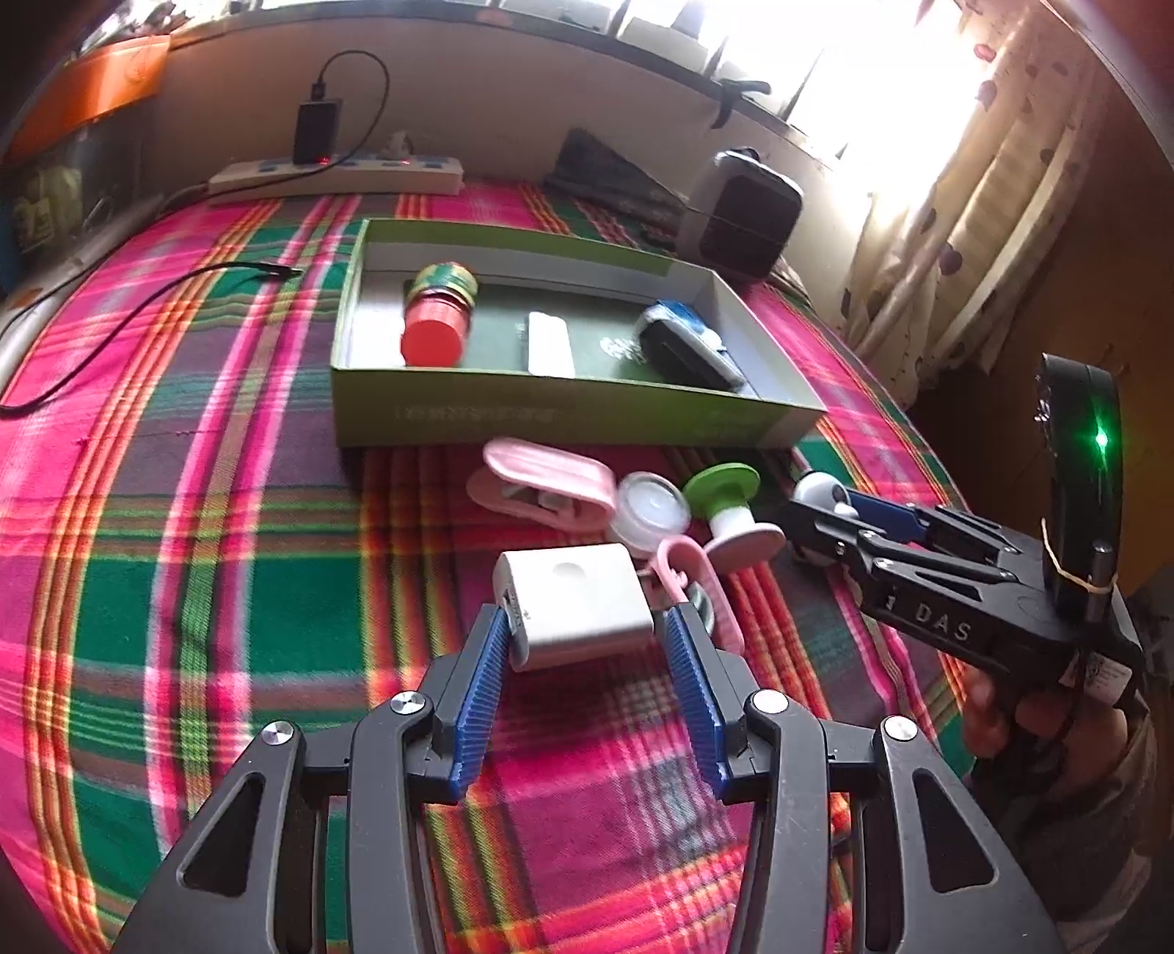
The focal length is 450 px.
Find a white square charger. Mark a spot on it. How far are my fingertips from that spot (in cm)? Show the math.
Where the fingertips would meet: pixel (585, 617), depth ≈ 13.1 cm
White square charger: pixel (573, 606), depth ≈ 11.6 cm
Forward = object depth - fingertip depth = 11.6 - 13.1 = -1.5 cm
Right of the fingertips ≈ -0.3 cm
Down from the fingertips ≈ -0.7 cm
Total distance = √(forward² + right² + down²) = √((-1.5)² + (-0.3)² + (-0.7)²) = 1.7 cm
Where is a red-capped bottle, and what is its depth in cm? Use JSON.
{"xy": [437, 315], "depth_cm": 16.1}
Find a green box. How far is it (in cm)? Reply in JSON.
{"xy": [573, 417], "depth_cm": 17.1}
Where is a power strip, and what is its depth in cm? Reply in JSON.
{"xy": [338, 175], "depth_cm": 28.3}
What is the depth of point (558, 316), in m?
0.245
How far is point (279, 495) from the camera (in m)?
0.128
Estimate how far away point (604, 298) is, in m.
0.278
